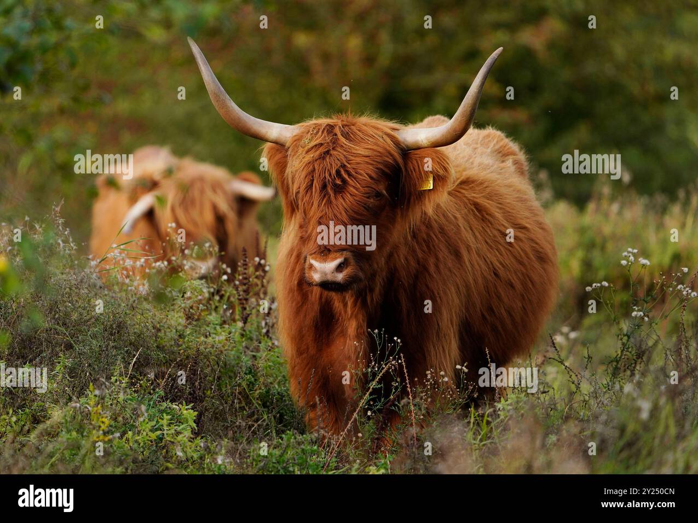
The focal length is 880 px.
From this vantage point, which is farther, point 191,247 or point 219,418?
point 191,247

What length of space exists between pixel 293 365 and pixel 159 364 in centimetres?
70

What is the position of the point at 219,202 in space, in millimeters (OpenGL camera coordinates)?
(-1052, 479, -7173)

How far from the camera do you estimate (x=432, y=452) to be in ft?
12.8

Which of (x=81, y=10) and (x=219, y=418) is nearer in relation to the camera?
(x=219, y=418)

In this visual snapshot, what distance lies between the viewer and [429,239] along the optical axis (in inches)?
182

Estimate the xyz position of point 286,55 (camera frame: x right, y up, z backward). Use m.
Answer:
(-1.09, 3.60, -15.37)

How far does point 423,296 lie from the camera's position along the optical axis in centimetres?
452

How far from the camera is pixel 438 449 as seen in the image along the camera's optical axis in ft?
12.8

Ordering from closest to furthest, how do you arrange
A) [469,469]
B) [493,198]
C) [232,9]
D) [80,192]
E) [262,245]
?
[469,469] < [493,198] < [232,9] < [262,245] < [80,192]

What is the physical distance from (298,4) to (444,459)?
12.8 m

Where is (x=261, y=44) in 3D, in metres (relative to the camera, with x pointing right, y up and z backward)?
(-1.52, 3.79, -15.40)

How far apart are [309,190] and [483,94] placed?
1122cm

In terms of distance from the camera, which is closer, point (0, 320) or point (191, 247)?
point (0, 320)

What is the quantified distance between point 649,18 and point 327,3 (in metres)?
6.23

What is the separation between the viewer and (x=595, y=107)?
1692 centimetres

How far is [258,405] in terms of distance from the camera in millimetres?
4710

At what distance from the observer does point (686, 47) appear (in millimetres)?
15743

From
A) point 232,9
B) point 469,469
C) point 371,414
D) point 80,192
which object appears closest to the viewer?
point 469,469

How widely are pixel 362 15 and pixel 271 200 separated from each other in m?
8.14

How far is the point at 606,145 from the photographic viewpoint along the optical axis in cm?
1705

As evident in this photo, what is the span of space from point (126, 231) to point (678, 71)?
12.8m

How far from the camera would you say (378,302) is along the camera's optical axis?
14.6 ft
